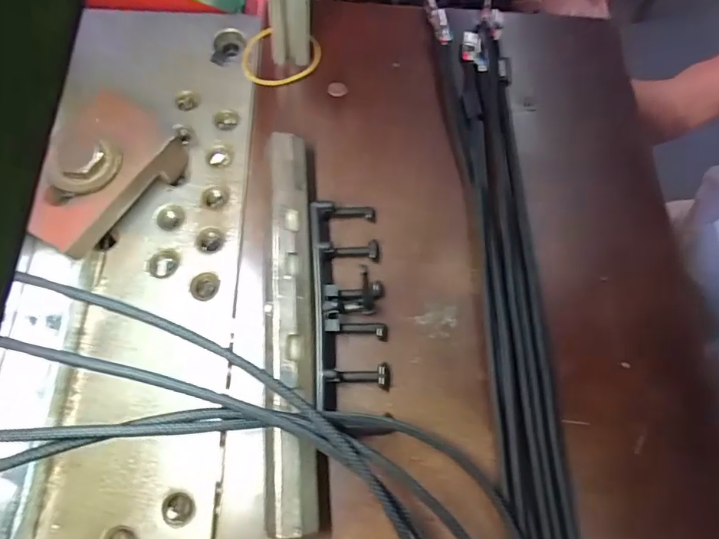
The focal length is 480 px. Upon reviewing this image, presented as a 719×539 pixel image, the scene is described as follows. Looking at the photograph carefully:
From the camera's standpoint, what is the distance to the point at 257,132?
261mm

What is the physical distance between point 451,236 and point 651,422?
0.127m

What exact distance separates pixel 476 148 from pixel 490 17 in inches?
3.85

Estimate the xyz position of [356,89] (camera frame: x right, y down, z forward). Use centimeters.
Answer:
(-0.2, -10.4, 27.5)

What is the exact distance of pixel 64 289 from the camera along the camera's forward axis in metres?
0.171

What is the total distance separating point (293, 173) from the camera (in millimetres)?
231

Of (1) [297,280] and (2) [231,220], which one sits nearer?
(1) [297,280]

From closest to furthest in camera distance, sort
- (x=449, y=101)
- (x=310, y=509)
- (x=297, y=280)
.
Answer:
(x=310, y=509) → (x=297, y=280) → (x=449, y=101)

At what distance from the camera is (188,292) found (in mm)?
227

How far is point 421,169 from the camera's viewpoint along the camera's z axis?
0.258 m

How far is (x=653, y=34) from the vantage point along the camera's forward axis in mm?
1523

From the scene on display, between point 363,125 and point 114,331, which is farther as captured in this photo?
point 363,125

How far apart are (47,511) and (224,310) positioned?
106 mm

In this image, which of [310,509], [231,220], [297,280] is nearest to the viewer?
[310,509]

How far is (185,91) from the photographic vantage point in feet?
0.865

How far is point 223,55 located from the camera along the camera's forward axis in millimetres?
277

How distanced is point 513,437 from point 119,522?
16.9cm

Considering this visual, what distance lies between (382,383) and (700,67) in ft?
1.091

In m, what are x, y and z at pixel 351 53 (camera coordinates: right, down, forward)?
(-0.005, -0.130, 0.284)

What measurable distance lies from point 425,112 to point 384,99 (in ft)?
0.079

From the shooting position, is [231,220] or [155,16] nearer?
[231,220]

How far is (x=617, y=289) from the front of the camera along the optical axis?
0.247 metres

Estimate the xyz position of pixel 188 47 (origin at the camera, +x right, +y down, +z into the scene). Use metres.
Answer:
(-0.100, -0.131, 0.274)
